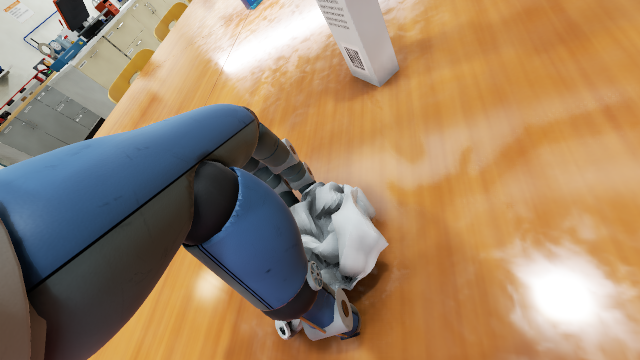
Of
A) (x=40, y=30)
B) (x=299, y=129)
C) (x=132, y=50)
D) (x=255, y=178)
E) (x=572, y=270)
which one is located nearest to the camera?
(x=255, y=178)

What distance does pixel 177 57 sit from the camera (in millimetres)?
1094

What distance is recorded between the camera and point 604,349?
159mm

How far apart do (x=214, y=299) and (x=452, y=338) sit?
270 mm

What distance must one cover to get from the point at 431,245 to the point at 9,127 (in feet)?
18.467

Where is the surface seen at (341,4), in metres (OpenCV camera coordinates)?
(0.024, -0.199, 0.295)

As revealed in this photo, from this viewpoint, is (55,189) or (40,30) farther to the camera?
(40,30)

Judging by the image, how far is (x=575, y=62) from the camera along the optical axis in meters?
0.257

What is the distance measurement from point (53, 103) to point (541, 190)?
594.2 cm

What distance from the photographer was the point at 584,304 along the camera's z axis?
17.2cm

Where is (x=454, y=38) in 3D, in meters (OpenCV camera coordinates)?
(0.183, -0.193, 0.355)

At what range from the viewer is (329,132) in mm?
383

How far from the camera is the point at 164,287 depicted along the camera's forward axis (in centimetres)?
38.7

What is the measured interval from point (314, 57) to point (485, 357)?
51.5 cm

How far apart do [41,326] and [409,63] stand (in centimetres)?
42.0

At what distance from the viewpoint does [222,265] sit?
117 millimetres

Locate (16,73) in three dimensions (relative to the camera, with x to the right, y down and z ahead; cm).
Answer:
(-495.5, -173.9, 425.4)

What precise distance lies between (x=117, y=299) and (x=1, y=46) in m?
6.827

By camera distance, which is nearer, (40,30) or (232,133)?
(232,133)

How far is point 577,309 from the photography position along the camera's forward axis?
17.2cm

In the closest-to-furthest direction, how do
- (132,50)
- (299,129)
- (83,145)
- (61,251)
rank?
1. (61,251)
2. (83,145)
3. (299,129)
4. (132,50)

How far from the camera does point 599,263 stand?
0.178 m

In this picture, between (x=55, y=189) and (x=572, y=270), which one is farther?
(x=572, y=270)
